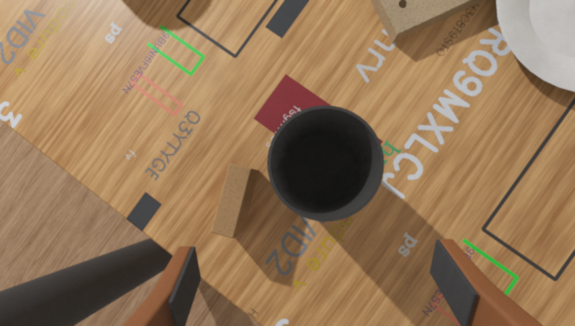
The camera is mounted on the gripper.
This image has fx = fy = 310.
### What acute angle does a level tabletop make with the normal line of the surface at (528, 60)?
77°

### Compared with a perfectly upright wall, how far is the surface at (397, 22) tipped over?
90°

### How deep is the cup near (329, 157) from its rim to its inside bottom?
4.0 inches

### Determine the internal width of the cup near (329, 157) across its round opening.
2.7 inches

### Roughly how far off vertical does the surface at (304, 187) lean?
90°

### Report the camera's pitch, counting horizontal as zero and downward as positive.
85°

